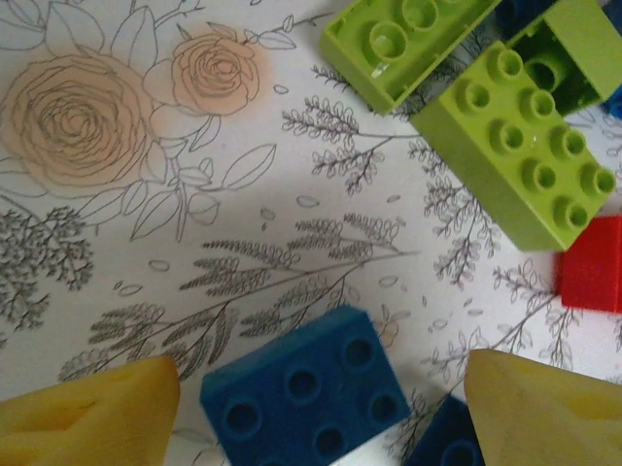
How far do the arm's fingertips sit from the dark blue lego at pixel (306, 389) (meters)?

0.006 meters.

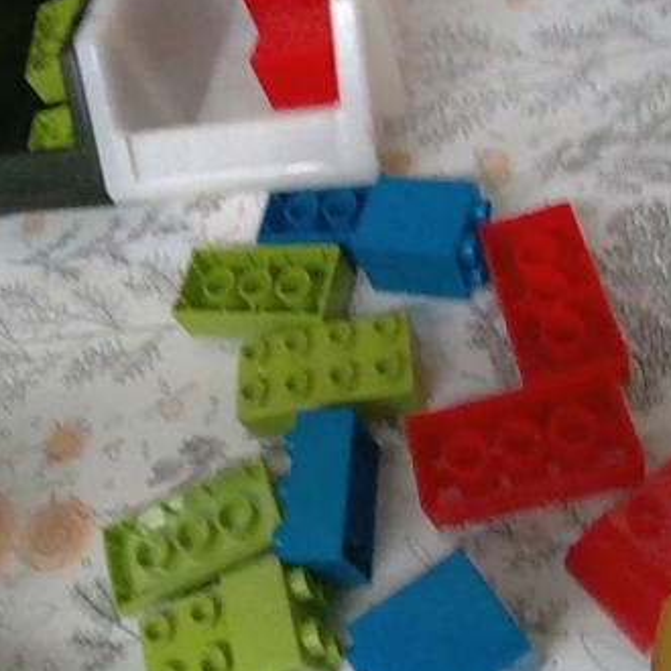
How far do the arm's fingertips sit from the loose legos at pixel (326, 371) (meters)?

0.179 meters.

